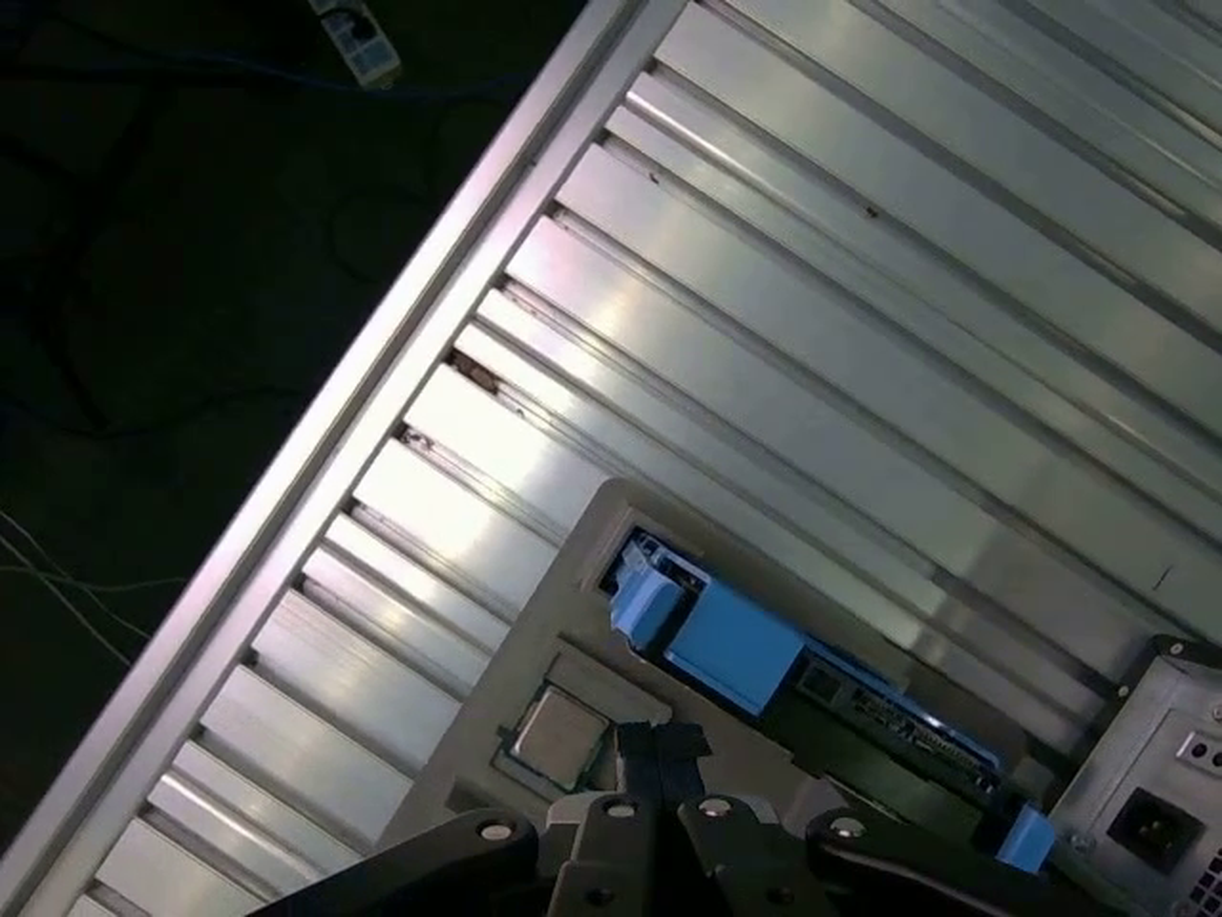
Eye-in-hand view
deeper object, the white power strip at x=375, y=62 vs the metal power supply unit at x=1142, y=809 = white power strip
